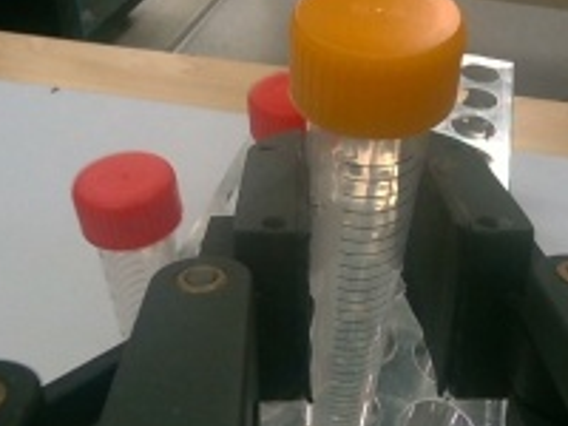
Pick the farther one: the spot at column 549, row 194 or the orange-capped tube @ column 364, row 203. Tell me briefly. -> I think the spot at column 549, row 194.
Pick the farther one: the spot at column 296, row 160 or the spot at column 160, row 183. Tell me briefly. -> I think the spot at column 160, row 183.
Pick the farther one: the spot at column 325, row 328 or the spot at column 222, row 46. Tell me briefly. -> I think the spot at column 222, row 46.
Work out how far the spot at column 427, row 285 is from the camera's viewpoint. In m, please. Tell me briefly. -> Approximately 0.089 meters.
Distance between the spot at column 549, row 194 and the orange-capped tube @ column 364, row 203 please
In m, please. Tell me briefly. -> 0.285 meters or so.
